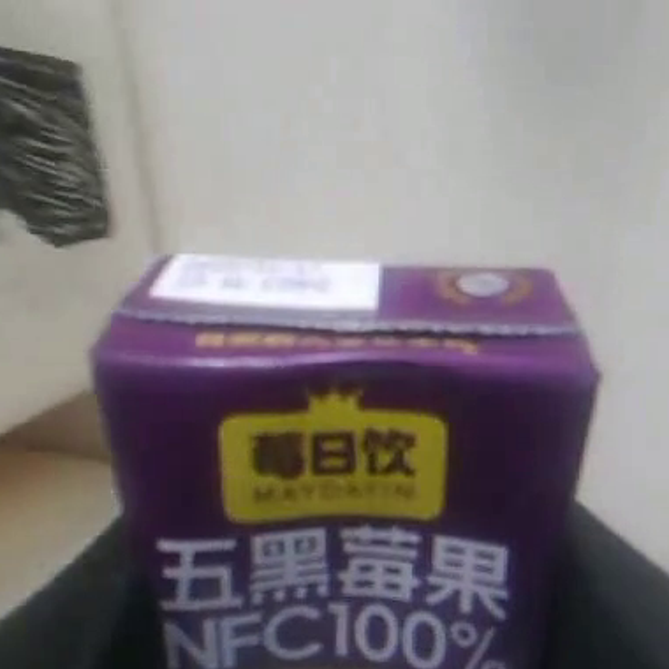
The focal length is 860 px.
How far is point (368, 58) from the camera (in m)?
0.257
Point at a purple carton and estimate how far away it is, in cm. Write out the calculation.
Position in the image: (345, 441)
Opposite edges: (138, 550), (553, 550)
Size in the image = 553 - 138 = 415 px
True size ≈ 4.4 cm
Distance from the camera = focal length * true size / size in the image = 860 * 4.4 / 415 = 9.1 cm
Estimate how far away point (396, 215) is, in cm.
26.7
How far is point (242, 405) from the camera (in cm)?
8.5
